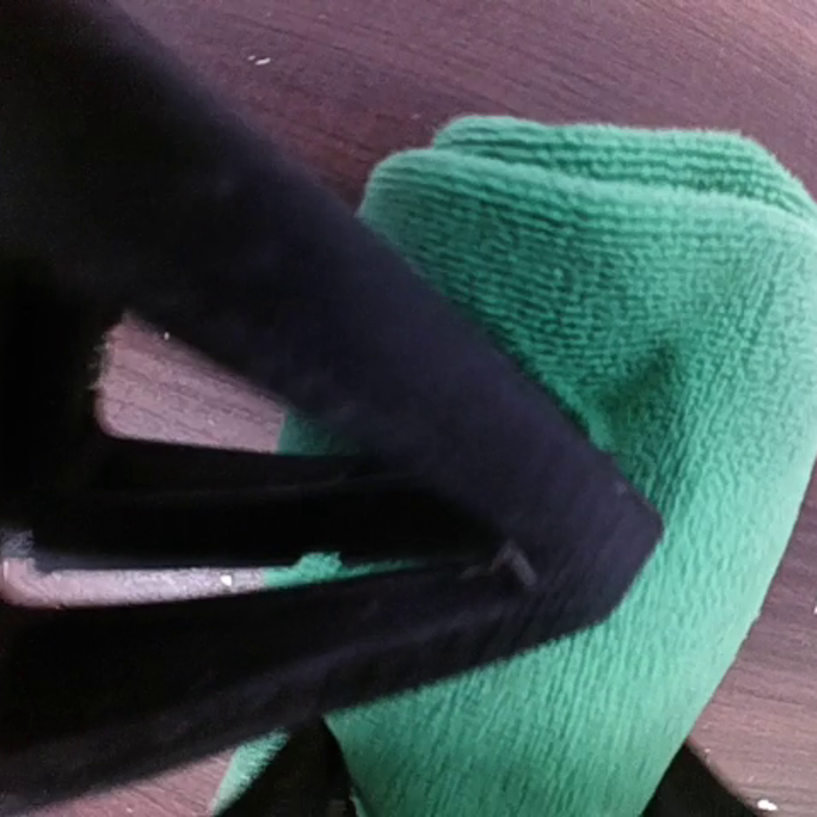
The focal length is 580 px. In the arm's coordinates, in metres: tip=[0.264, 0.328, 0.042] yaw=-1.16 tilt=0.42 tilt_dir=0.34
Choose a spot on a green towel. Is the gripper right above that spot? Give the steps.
Green towel: pixel (659, 273)
Going straight down, the gripper lands at: (482, 714)
Offset right in the image ≈ 0.019 m
Offset up in the image ≈ 0.068 m
Image right, in the arm's axes = (cos(yaw), sin(yaw)) = (cos(-1.16), sin(-1.16)) = (0.399, -0.917)
Image up, in the arm's axes = (-sin(yaw), cos(yaw)) = (0.917, 0.399)
Move = offset right × image right + offset up × image up = 0.019 × (0.399, -0.917) + 0.068 × (0.917, 0.399) = (0.070, 0.010) m
Target = tip + move = (0.264, 0.328) + (0.070, 0.010) = (0.334, 0.338) m
Length of the move = √(0.070² + 0.010²) = 0.071 m
Lined up (within 0.02 m)? 0.071 ≥ 0.02, so no
